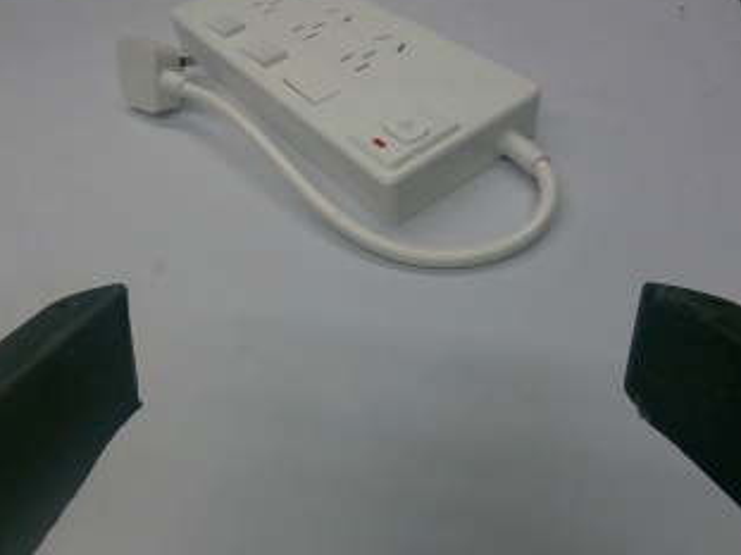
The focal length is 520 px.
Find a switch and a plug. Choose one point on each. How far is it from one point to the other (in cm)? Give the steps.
Switch: at (227, 25), depth ≈ 28.8 cm
Plug: at (146, 58), depth ≈ 26.5 cm
Difference across the image ≈ 4.7 cm
Depth difference = 28.8 − 26.5 = 2.3 cm
Total distance = √(difference across the image² + depth difference²) = √(4.7² + 2.3²) = 5.2 cm
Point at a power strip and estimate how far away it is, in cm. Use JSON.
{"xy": [389, 103], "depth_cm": 22.2}
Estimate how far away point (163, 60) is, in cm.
26.6
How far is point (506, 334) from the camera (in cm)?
17.5
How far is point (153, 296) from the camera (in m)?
0.21
